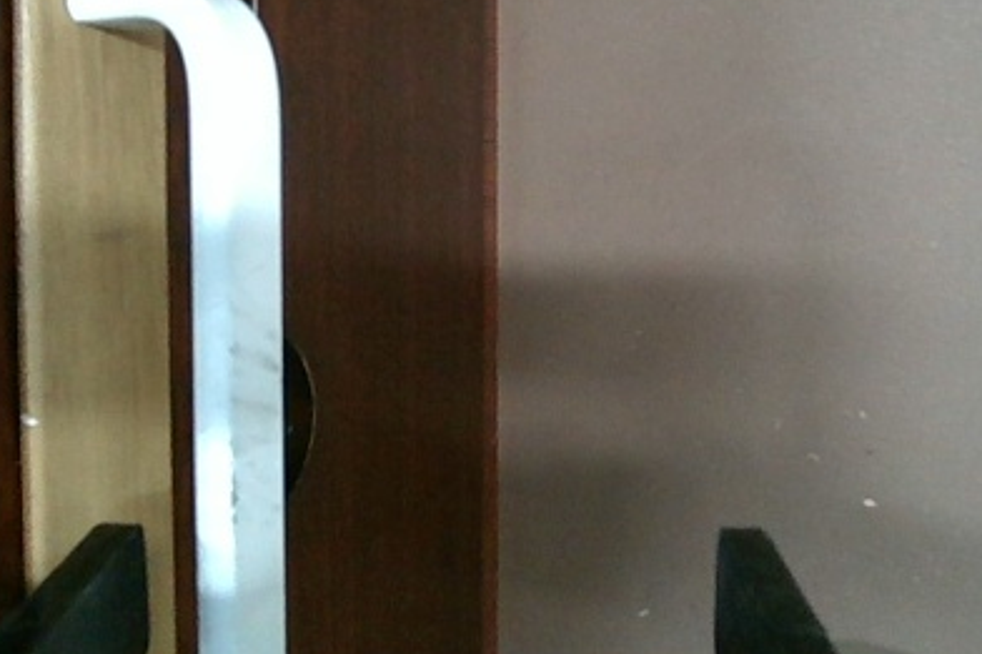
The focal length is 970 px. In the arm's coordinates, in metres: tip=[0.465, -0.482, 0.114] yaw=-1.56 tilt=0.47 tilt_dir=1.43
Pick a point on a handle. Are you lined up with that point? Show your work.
Handle: at (236, 144)
Going straight down, the gripper lands at: (647, 425)
Error right in the image ~ -0.010 m
Error up in the image ~ 0.073 m
Image right, in the arm's axes = (cos(yaw), sin(yaw)) = (cos(-1.56), sin(-1.56)) = (0.011, -1.000)
Image up, in the arm's axes = (-sin(yaw), cos(yaw)) = (1.000, 0.011)
Move = error right * image right + error up * image up = -0.010 * (0.011, -1.000) + 0.073 * (1.000, 0.011) = (0.073, 0.011) m
Target = tip + move = (0.465, -0.482) + (0.073, 0.011) = (0.538, -0.471) m
Length of the move = sqrt(0.073**2 + 0.011**2) = 0.074 m
Lined up (within 0.02 m)? 0.074 >= 0.02, so no
